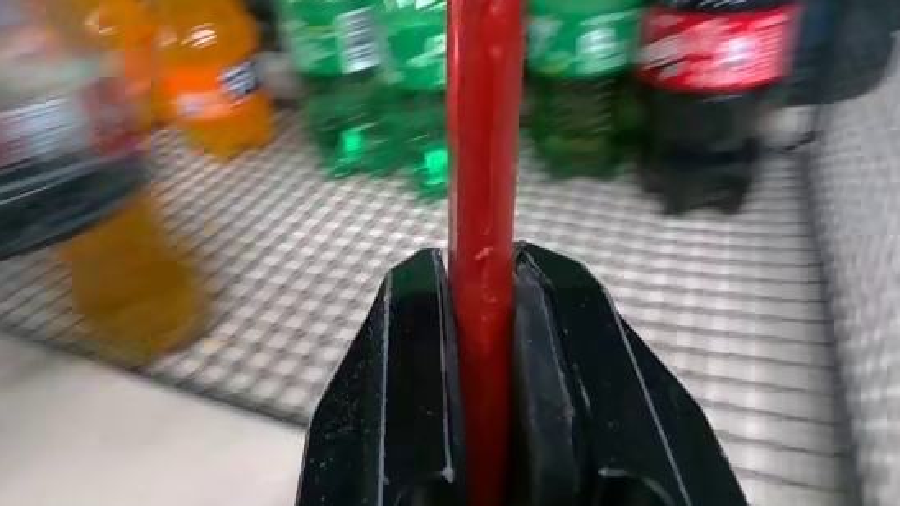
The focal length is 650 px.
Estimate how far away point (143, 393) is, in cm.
24.9
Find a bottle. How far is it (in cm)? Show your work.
Location: (718, 32)
Endpoints: (646, 13), (793, 41)
Apparent size = sqrt((793 - 646)^2 + (41 - 13)^2) = 150 px
True size: about 6.2 cm
Depth = focal length * true size / apparent size = 650 * 6.2 / 150 = 26.9 cm
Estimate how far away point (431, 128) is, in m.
0.33
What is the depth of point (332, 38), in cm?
32.9
